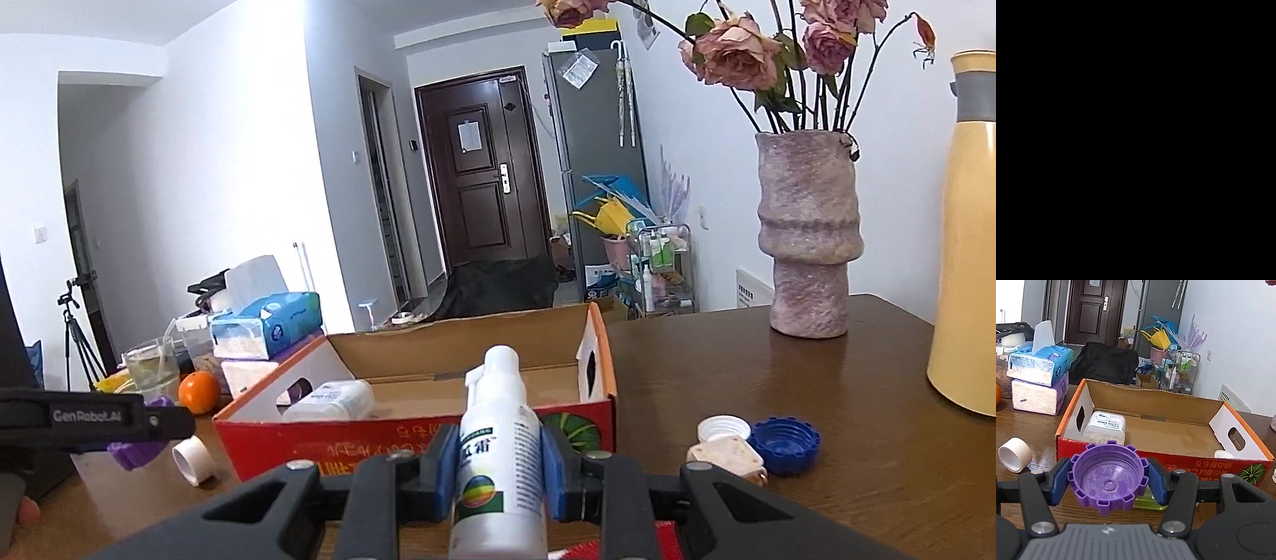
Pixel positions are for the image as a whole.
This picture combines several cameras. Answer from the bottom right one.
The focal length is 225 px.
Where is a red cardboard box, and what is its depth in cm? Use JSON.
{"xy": [1170, 462], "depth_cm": 26.9}
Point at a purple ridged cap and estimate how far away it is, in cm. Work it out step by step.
Location: (1107, 477)
Edge pixels: (1069, 484), (1147, 471)
Apparent span = √((1147 - 1069)² + (484 - 471)²) = 79 px
Physical span ≈ 4.7 cm
Depth = focal length · physical span / apparent span = 225 · 4.7 / 79 = 13.4 cm
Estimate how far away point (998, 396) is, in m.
0.430
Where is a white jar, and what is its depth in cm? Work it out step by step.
Location: (1106, 428)
Edge pixels: (1086, 426), (1124, 430)
Apparent span = √((1124 - 1086)² + (430 - 426)²) = 38 px
Physical span ≈ 6.1 cm
Depth = focal length · physical span / apparent span = 225 · 6.1 / 38 = 36.1 cm
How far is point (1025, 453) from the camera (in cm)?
28.3
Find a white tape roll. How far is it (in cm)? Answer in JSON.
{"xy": [1015, 453], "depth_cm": 26.9}
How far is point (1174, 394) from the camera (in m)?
0.468
